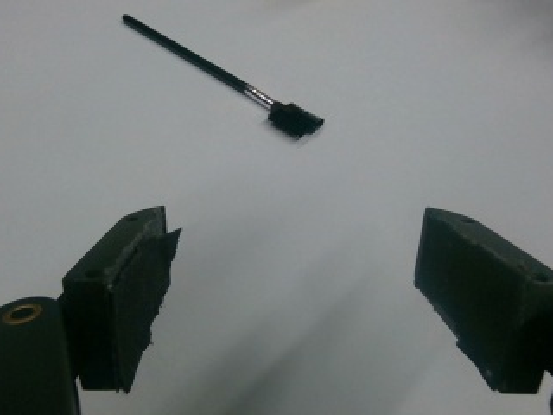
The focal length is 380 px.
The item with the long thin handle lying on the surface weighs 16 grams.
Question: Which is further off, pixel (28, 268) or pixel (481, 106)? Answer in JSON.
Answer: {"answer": "pixel (481, 106)"}

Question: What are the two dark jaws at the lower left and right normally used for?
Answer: Gripping and picking up objects

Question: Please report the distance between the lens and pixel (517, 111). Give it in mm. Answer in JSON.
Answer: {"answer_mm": 245}

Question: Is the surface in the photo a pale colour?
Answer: Yes, it is.

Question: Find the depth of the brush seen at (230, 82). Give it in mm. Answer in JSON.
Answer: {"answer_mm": 229}

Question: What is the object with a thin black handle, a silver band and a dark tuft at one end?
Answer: A brush

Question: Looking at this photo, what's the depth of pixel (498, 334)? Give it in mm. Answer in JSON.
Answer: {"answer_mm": 73}

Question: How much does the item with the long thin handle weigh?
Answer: 16 grams

